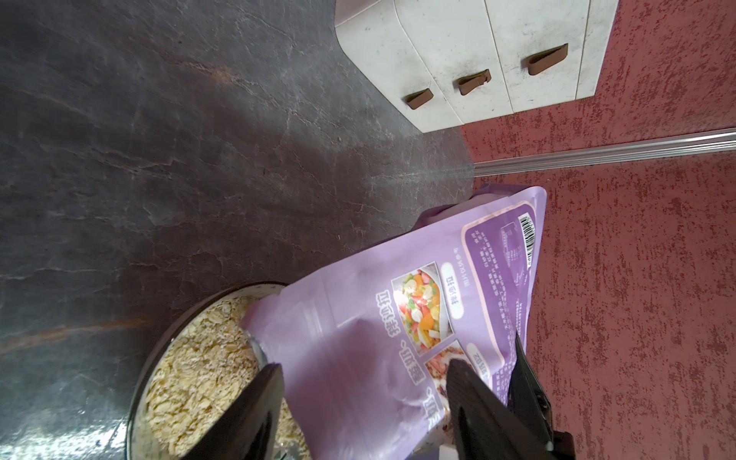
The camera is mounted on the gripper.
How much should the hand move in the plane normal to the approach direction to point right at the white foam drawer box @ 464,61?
right by 117 mm, up by 115 mm
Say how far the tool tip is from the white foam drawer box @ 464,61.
approx 336 mm
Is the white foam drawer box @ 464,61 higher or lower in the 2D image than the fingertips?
higher
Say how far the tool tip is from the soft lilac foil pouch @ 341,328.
approx 27 mm
